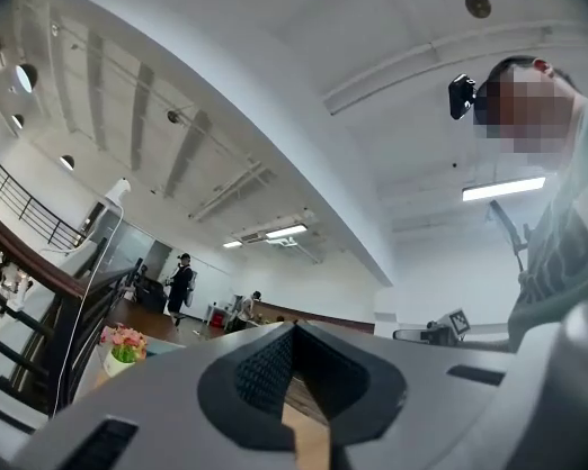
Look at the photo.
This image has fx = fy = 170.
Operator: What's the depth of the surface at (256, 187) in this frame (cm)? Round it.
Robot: about 358 cm
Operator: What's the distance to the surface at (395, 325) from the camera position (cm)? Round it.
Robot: about 251 cm
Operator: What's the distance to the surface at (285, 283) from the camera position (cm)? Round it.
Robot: about 492 cm
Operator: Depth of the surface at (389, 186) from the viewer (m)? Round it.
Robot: about 2.53 m
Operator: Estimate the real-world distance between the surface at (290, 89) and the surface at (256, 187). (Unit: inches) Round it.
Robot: about 95 in
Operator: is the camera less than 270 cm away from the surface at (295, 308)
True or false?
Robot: false
